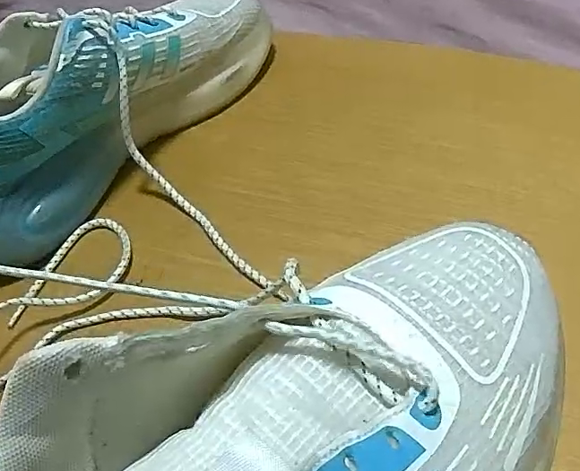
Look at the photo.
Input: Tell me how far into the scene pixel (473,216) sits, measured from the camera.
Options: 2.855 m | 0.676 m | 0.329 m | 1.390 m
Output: 0.329 m
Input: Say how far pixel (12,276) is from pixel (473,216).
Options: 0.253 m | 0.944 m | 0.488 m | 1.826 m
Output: 0.253 m
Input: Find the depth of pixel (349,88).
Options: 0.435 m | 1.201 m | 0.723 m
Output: 0.435 m
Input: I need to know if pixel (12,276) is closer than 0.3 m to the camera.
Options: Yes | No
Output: No
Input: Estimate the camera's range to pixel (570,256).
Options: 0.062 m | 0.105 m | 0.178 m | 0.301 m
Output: 0.301 m
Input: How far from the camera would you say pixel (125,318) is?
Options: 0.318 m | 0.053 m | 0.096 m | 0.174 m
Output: 0.318 m
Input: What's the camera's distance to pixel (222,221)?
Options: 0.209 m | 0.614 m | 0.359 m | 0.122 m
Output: 0.359 m
